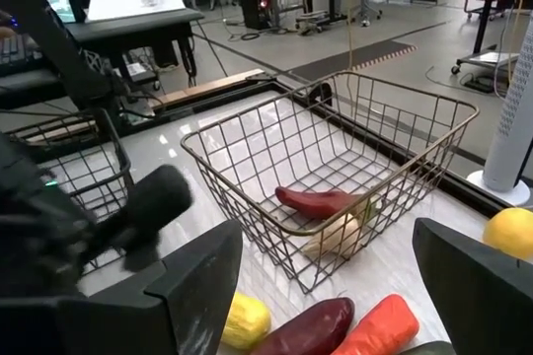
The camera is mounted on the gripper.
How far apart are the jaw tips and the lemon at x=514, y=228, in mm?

305 mm

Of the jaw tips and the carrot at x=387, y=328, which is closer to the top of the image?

The jaw tips

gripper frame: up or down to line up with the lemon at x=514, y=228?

Down

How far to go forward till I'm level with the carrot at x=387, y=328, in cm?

11.3 cm

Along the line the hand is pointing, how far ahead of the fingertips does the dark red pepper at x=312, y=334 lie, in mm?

115 mm

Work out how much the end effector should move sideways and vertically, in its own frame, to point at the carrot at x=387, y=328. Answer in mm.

Right 64 mm, down 157 mm

